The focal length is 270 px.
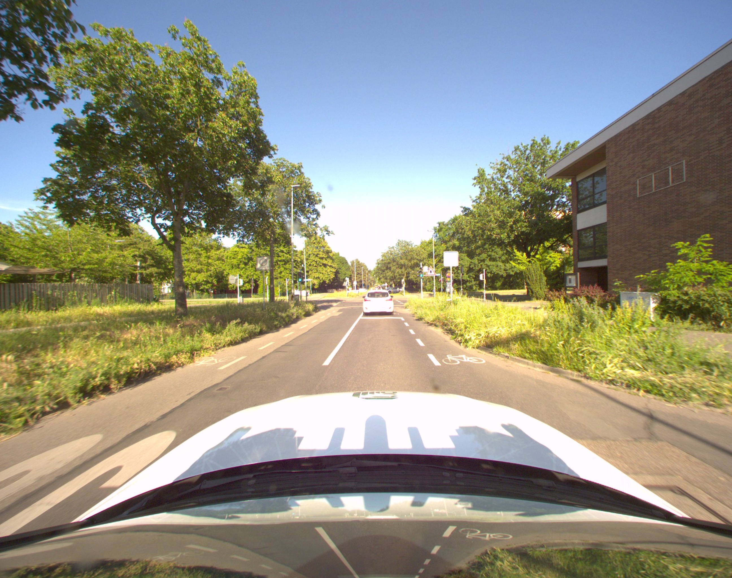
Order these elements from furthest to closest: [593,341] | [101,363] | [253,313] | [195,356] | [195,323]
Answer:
[253,313] > [195,323] > [195,356] > [101,363] > [593,341]

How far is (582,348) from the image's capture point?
4.65 meters

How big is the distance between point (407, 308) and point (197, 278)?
1712 inches

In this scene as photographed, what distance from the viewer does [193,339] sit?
284 inches

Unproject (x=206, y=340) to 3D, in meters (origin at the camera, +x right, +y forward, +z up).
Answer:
(-4.70, 7.81, -1.49)

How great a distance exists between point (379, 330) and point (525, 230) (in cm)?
2043

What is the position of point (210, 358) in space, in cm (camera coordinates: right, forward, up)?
(-395, 674, -174)

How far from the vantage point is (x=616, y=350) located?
4.50 metres

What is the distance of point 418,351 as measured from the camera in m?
6.66

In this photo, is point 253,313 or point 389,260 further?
point 389,260

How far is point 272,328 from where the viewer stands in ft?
36.7

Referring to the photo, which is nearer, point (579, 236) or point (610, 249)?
point (610, 249)

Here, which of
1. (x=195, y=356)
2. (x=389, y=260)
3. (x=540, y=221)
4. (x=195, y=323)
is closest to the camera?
(x=195, y=356)

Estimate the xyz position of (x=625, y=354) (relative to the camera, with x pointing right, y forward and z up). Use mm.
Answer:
(3999, 4296, -1046)

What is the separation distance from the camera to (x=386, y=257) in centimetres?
5662

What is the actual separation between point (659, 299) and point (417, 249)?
4762 cm

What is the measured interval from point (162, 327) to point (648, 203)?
21.2 meters

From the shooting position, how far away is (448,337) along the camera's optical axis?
840 centimetres

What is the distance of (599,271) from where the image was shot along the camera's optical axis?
20.8 metres

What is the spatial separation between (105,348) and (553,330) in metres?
9.11

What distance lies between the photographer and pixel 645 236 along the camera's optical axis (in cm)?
1364

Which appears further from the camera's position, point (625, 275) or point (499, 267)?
point (499, 267)

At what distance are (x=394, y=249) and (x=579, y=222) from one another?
1454 inches
